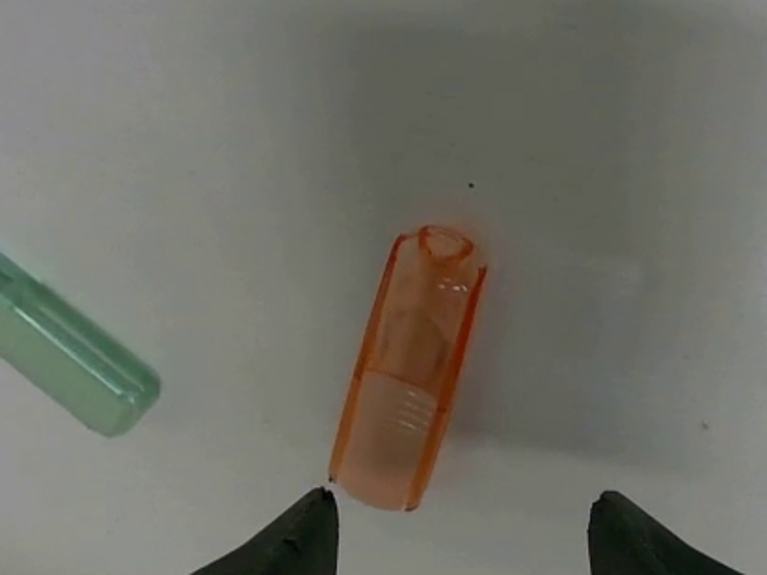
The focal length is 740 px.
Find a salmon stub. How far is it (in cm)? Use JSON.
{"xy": [410, 367], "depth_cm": 16.7}
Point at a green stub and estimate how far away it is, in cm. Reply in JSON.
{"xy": [17, 309], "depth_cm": 19.1}
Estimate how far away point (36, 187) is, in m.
0.174
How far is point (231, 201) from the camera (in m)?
0.162
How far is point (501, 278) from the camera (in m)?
0.158
